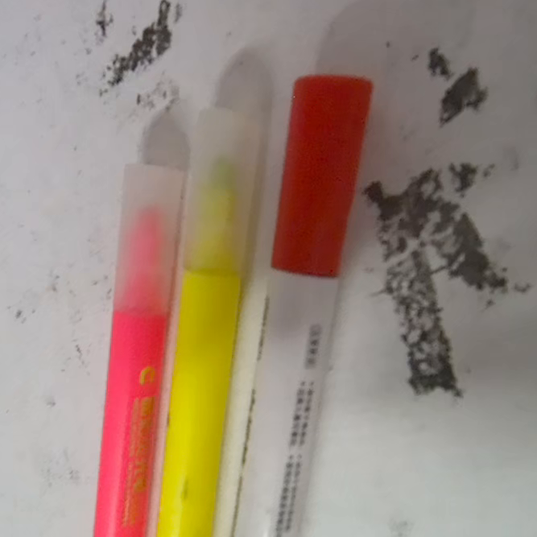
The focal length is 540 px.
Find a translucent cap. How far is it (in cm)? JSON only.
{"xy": [153, 184], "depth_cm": 14.0}
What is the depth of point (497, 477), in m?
0.12
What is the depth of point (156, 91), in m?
0.14
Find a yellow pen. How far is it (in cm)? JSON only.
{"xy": [222, 174], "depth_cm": 13.2}
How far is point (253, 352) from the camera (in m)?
0.14
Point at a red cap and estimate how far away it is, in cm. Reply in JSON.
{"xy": [330, 107], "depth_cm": 11.0}
